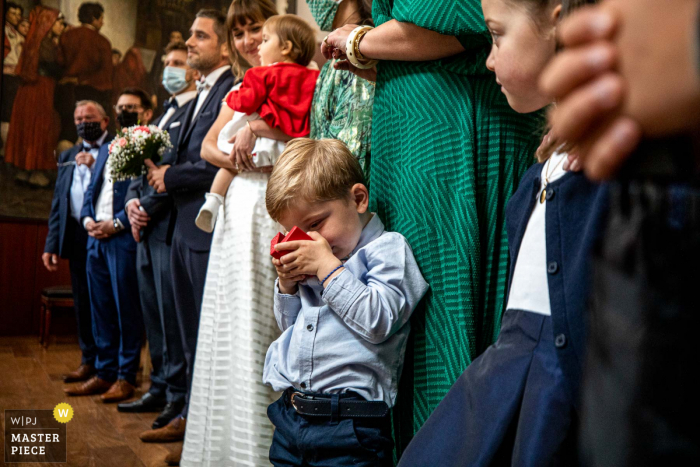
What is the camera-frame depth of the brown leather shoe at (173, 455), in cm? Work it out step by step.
Edges: (177, 442), (171, 466)
Physical span across the view: about 12.4 cm
Span in the image = sqrt((177 - 171)^2 + (466 - 442)^2) = 25 px
Focal length: about 650 px
Distance from the camera = focal length * physical span / span in the image = 650 * 12.4 / 25 = 322.4 cm
